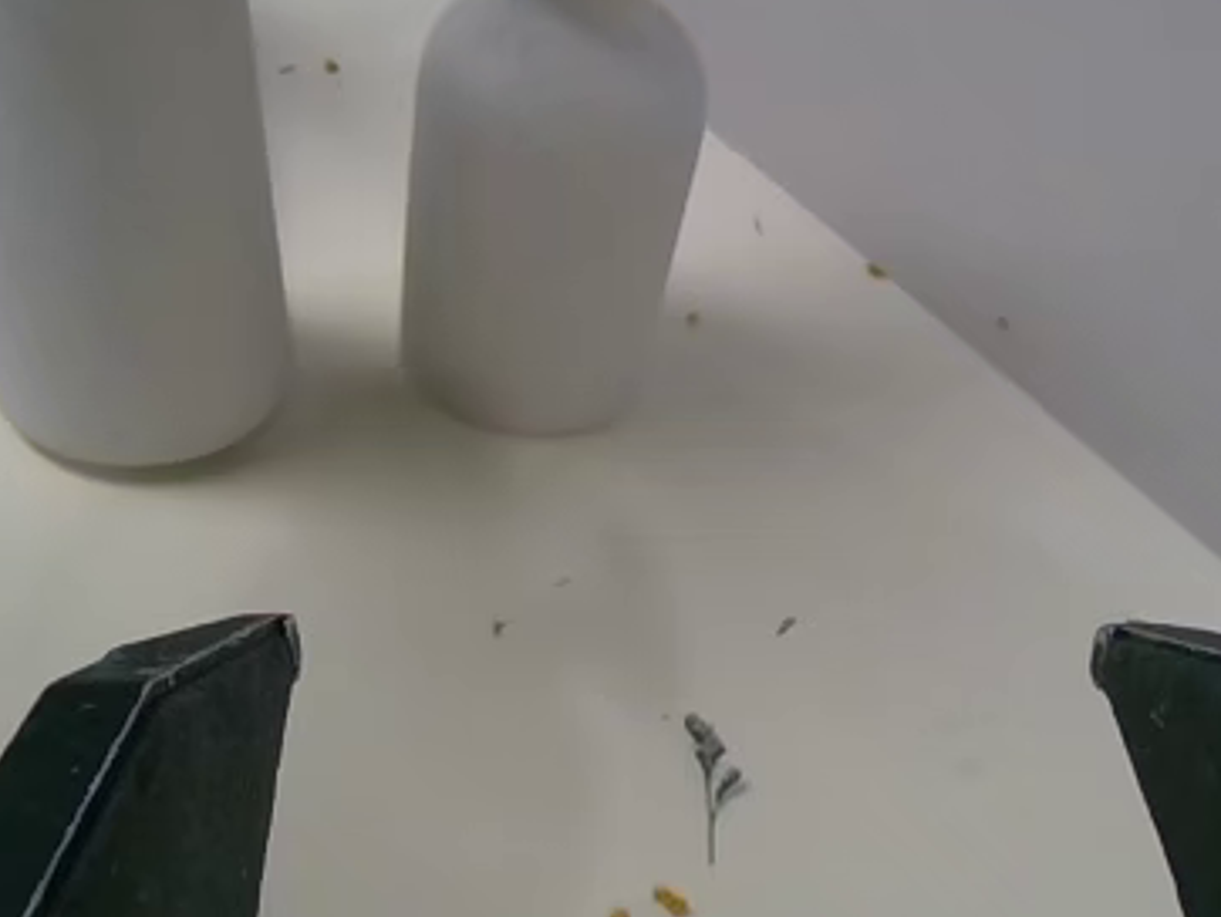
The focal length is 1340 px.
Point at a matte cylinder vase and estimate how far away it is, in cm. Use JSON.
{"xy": [561, 92], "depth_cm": 31.6}
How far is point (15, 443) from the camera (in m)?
0.345
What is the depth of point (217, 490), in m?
0.349
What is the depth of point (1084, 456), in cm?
42.2
